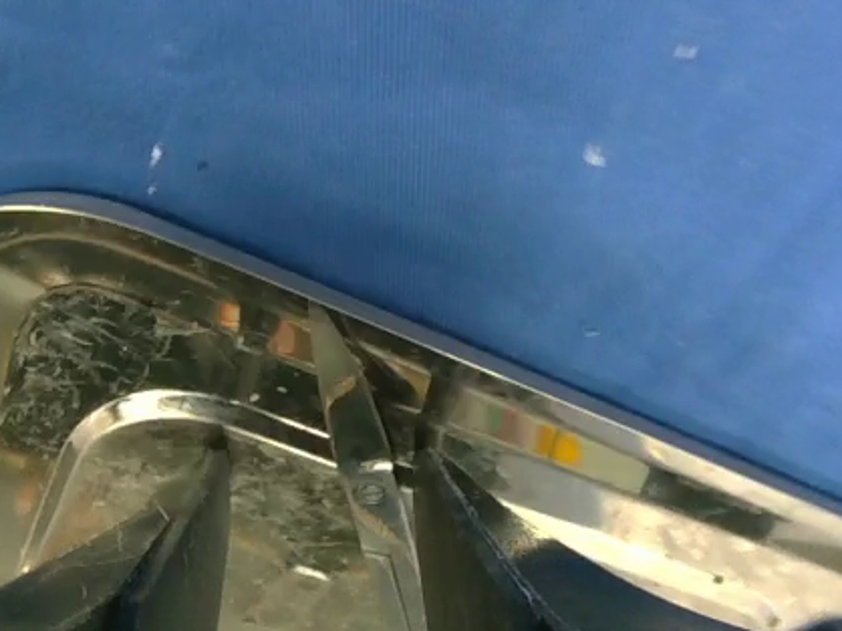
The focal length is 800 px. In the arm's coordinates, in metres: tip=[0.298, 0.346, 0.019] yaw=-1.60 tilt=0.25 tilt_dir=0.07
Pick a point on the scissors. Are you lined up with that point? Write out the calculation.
Scissors: pixel (357, 432)
Going straight down, the gripper lands at: (318, 468)
Error right in the picture ~ 0.007 m
Error up in the picture ~ 0.014 m
Picture right, in the arm's axes = (cos(yaw), sin(yaw)) = (cos(-1.60), sin(-1.60)) = (-0.029, -1.000)
Picture up, in the arm's axes = (-sin(yaw), cos(yaw)) = (1.000, -0.029)
Move = error right * picture right + error up * picture up = 0.007 * (-0.029, -1.000) + 0.014 * (1.000, -0.029) = (0.014, -0.007) m
New position = tip + move = (0.298, 0.346) + (0.014, -0.007) = (0.312, 0.339) m
Length of the move = sqrt(0.014**2 + (-0.007)**2) = 0.016 m
Lined up (within 0.02 m)? 0.016 < 0.02, so yes
